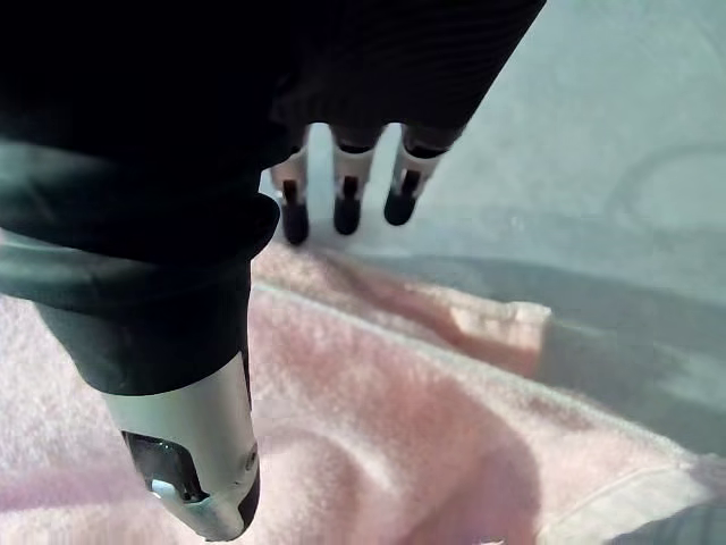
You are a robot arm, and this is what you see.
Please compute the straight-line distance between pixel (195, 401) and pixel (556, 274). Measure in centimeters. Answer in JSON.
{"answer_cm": 20.0}
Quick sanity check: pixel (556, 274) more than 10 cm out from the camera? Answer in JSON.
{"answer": true}
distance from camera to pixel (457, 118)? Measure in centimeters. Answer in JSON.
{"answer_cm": 7.6}
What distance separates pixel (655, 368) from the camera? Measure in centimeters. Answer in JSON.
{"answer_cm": 21.0}
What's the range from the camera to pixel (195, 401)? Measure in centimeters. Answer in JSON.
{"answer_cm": 6.6}
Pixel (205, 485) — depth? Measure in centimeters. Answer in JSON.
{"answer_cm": 7.5}
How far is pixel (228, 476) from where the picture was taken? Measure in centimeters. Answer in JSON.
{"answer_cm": 7.8}
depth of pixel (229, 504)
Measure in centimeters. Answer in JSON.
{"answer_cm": 8.1}
